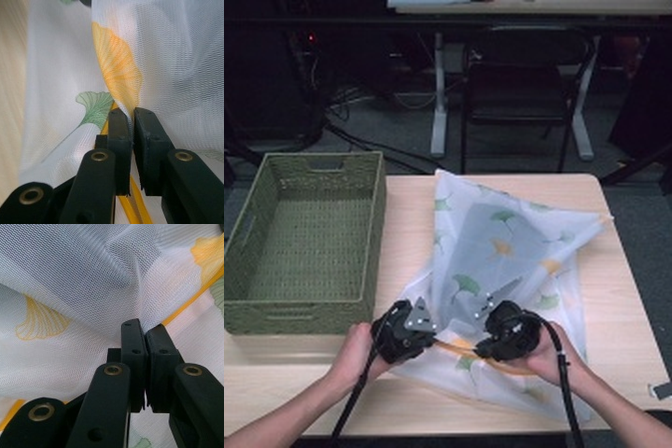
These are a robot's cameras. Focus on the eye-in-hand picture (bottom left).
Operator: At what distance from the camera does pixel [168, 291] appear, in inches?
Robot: 4.6 in
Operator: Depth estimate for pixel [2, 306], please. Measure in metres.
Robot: 0.142 m
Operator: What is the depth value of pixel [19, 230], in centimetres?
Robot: 10.1 cm
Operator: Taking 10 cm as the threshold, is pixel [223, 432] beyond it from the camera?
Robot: No
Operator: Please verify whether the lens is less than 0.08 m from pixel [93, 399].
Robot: Yes
